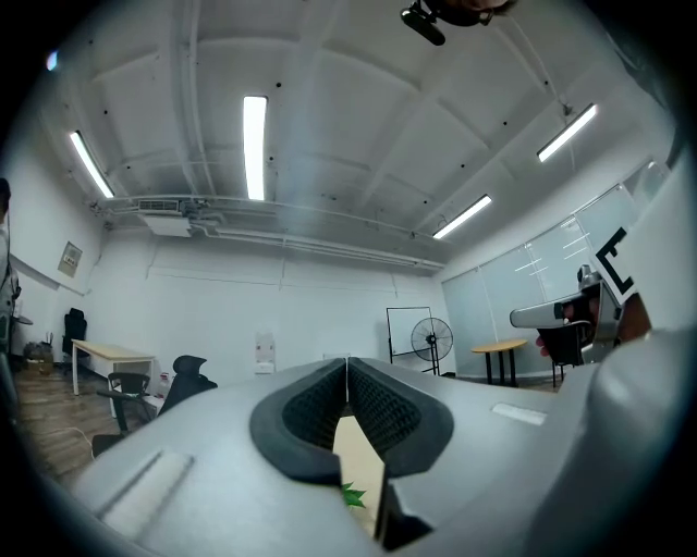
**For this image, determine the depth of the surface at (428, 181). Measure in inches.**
103.4 inches

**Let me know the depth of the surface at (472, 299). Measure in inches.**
123.7 inches

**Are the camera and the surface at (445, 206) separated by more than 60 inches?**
Yes

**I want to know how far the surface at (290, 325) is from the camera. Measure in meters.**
2.492 meters

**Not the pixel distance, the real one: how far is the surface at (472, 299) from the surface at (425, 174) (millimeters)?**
2789 millimeters

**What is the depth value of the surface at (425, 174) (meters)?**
2.504 meters

